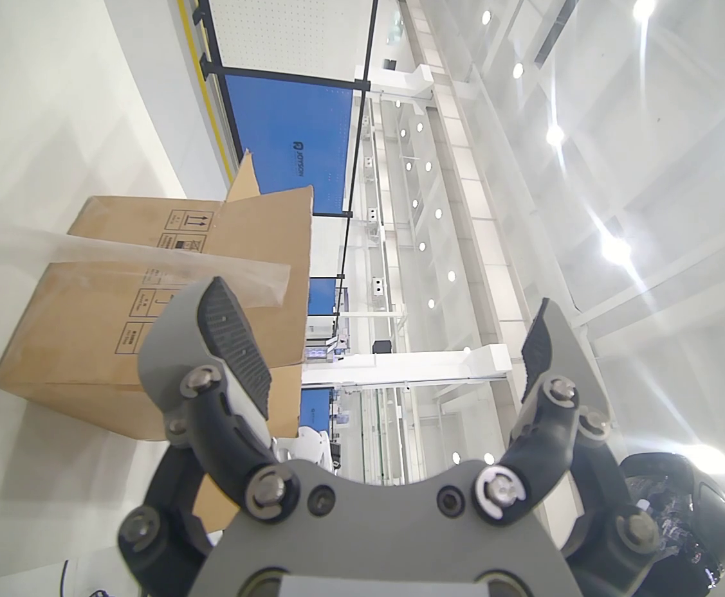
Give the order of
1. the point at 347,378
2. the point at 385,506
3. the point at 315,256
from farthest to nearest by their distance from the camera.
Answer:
1. the point at 347,378
2. the point at 315,256
3. the point at 385,506

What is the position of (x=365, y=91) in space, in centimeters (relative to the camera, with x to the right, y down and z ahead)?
(1.3, -161.6, 229.9)

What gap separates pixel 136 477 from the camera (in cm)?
49.2

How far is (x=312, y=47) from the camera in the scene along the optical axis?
203.1 centimetres

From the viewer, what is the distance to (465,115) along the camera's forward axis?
18.262 feet

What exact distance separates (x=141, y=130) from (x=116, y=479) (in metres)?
0.518

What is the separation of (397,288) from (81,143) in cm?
667.6

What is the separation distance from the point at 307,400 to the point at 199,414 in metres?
6.834

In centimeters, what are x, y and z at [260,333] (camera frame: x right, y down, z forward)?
(-9.6, 3.3, 29.7)

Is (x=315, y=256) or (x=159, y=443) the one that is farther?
(x=315, y=256)

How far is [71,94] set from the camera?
1.100ft

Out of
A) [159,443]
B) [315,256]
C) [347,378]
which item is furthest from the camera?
[347,378]

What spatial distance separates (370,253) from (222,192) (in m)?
4.397

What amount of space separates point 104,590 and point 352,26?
2670 mm

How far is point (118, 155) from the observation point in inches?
16.83

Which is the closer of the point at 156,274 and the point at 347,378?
the point at 156,274

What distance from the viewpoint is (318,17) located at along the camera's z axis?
1.863m

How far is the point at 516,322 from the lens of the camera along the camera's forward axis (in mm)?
4515

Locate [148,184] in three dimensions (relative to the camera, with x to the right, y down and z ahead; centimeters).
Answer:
(-35.2, -18.6, 50.7)

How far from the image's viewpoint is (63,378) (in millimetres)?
276

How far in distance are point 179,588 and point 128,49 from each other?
2.027 meters

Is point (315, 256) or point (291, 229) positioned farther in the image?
point (315, 256)

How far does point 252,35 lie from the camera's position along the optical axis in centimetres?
197.1
